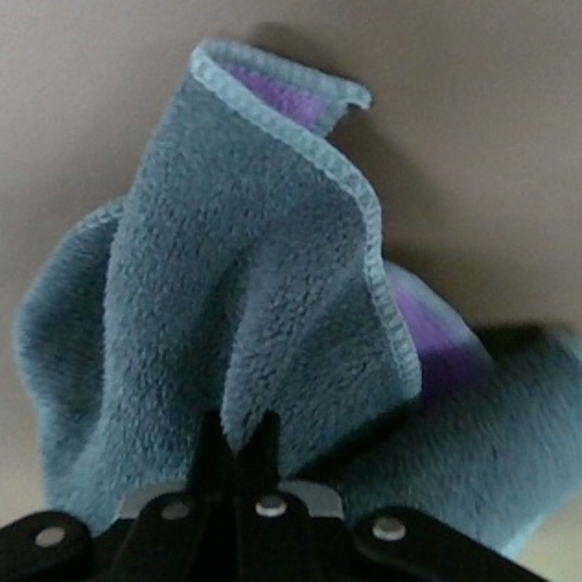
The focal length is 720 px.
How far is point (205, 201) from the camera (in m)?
0.15
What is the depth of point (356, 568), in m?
0.11
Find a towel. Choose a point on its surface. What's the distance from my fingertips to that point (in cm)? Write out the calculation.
Where the fingertips would meet: pixel (242, 446), depth ~ 16.4 cm
Towel: pixel (234, 286), depth ~ 15.0 cm
Ahead = object depth - fingertip depth = 15.0 - 16.4 = -1.4 cm
Right of the fingertips ~ -0.1 cm
Down from the fingertips ~ -3.9 cm
Total distance = sqrt(ahead**2 + right**2 + down**2) = sqrt((-1.4)**2 + (-0.1)**2 + (-3.9)**2) = 4.1 cm
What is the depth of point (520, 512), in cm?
15.7
